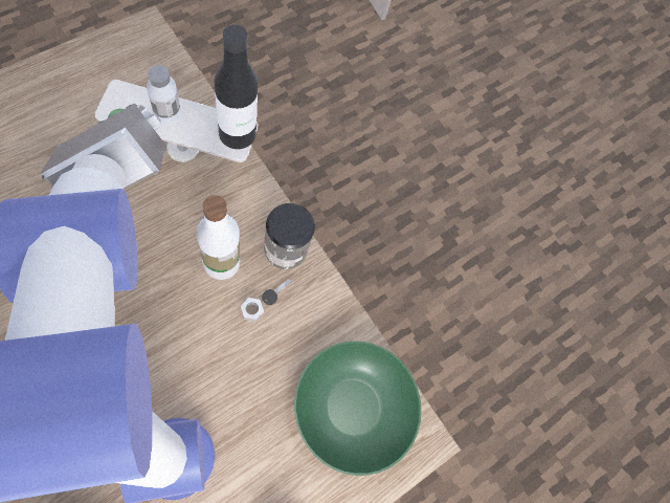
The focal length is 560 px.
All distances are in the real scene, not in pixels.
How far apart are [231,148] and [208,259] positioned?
0.614 ft

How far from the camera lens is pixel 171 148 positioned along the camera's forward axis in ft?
3.13

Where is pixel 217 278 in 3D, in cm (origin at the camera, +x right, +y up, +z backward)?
(-19.0, -4.3, -89.5)

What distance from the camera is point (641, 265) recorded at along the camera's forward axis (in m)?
1.77

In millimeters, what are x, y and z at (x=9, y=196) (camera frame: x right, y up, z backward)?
(-536, 91, -891)

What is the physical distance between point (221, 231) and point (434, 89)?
4.409 feet

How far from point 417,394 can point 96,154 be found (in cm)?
57.1

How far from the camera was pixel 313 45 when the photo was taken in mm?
1867

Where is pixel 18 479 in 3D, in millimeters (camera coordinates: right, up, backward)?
(-149, -107, -259)

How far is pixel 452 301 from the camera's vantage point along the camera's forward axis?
164.4 centimetres

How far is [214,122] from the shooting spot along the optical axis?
0.89 m

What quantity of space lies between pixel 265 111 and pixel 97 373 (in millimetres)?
1578

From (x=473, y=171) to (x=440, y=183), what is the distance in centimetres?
12.4

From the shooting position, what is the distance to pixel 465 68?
1927mm

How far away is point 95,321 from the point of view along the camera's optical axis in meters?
0.32

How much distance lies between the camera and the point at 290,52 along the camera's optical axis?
184.4 cm

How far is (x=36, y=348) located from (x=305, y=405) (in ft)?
1.96

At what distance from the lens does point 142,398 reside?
30.9 cm
